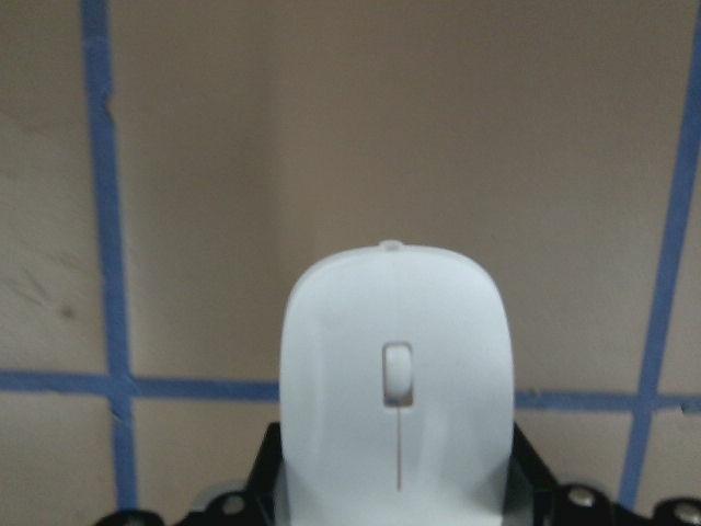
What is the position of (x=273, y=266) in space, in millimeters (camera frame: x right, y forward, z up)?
(-33, 212, -2)

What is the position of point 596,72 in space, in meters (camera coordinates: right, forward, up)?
(0.097, 0.202, 0.076)

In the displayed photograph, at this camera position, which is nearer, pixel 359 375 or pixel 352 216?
pixel 359 375

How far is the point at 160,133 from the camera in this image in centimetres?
19.7

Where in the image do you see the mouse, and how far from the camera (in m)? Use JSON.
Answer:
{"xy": [397, 374], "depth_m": 0.123}

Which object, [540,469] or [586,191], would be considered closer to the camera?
[540,469]

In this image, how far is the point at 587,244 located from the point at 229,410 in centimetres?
17.2

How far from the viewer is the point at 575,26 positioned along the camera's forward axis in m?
0.197

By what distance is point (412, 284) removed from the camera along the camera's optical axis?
120mm

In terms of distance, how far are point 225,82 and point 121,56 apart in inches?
1.54

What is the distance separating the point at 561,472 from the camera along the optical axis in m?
0.244

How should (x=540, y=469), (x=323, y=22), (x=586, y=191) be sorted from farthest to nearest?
(x=586, y=191) > (x=323, y=22) > (x=540, y=469)

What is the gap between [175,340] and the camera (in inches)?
8.56

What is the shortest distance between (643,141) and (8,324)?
0.274m

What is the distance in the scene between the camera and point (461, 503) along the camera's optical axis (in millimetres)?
130

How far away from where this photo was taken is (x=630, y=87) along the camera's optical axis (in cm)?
20.4

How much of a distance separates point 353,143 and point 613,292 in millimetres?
131

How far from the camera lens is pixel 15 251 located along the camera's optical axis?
0.670 feet
